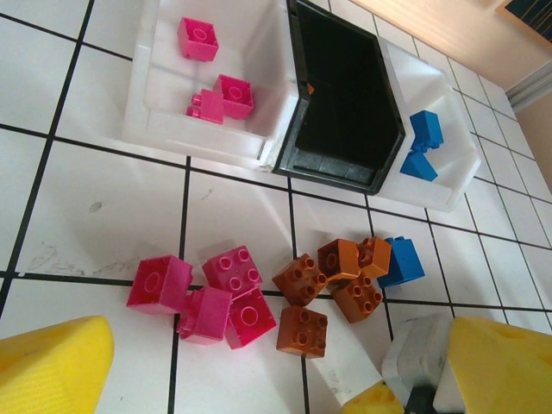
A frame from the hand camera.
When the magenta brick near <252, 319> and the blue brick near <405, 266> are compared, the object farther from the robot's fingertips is the blue brick.
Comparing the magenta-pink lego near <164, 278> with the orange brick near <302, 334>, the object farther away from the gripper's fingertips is the orange brick.
